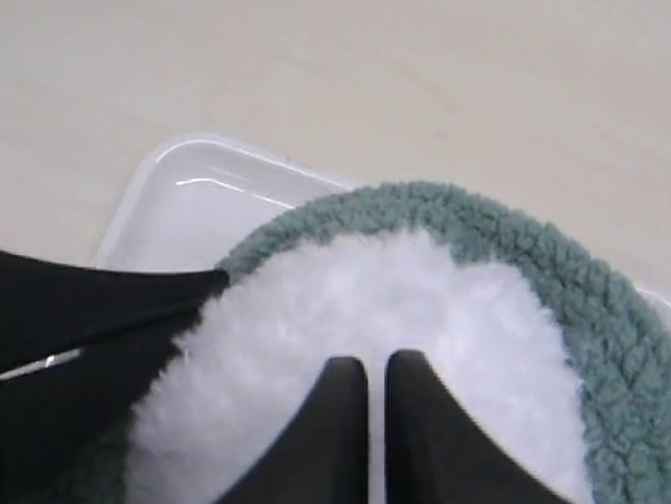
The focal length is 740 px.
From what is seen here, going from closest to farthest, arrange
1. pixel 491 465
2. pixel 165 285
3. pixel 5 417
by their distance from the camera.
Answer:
pixel 491 465 → pixel 5 417 → pixel 165 285

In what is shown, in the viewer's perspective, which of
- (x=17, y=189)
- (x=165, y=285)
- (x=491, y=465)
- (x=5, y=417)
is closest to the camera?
(x=491, y=465)

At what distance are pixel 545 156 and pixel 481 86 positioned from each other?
4.9 centimetres

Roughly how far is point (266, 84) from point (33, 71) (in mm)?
111

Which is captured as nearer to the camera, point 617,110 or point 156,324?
point 156,324

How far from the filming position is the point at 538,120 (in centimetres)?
36.8

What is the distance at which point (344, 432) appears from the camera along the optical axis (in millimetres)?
89

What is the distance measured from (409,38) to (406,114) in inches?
1.75

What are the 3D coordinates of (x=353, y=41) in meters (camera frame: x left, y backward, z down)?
(-0.009, -0.376, -0.108)

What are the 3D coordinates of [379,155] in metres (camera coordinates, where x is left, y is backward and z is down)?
(-0.021, -0.357, -0.047)

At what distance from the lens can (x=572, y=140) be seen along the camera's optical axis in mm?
366

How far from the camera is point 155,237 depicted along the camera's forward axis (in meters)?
0.337

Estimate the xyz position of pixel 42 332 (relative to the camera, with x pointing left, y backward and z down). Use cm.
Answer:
(5.8, -15.0, 1.6)

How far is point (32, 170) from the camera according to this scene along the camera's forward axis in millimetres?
344

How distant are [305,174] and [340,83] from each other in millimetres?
53

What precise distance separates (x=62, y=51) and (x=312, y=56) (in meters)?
0.122

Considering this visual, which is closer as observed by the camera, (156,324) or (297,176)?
(156,324)

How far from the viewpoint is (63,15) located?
370mm

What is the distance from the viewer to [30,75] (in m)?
0.359

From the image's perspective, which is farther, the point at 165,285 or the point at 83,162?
the point at 83,162

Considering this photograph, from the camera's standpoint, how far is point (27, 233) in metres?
0.334

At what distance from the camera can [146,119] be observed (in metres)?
0.355

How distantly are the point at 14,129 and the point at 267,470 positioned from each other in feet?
1.034
